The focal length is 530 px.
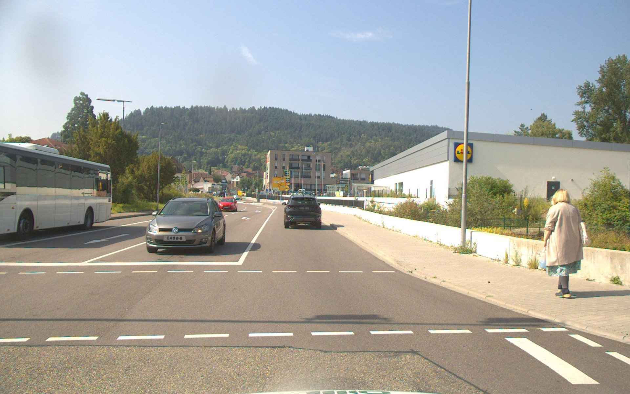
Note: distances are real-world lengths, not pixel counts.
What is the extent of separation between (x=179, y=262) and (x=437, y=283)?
19.3 feet

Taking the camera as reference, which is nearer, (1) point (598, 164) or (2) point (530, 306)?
(2) point (530, 306)

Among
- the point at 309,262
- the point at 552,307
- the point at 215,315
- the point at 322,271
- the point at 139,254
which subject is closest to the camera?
the point at 215,315

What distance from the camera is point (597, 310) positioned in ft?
23.8

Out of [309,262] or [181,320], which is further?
[309,262]

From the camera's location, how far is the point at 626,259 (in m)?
9.30

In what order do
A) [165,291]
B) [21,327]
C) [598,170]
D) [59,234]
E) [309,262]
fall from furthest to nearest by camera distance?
[598,170], [59,234], [309,262], [165,291], [21,327]

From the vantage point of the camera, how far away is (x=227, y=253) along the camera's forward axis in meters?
14.1

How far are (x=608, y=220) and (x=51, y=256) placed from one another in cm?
2956

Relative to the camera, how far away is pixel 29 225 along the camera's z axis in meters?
17.9

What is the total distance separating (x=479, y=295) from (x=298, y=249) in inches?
320

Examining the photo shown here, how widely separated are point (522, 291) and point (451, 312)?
2.09m

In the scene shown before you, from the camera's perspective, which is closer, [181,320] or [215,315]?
[181,320]

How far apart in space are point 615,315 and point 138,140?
4353 centimetres

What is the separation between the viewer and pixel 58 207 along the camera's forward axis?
2018cm

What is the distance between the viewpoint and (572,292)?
8.46m

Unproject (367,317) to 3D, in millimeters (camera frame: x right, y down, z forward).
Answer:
(600, 1509, 6799)

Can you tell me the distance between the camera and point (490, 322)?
6596mm

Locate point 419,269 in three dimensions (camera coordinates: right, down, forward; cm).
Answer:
(213, 154, 1139)

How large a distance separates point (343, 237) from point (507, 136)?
132ft

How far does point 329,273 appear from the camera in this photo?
34.9 ft

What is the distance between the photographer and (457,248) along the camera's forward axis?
48.6 ft

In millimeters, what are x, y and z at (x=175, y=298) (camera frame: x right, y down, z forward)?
(-2159, 1491, 7880)
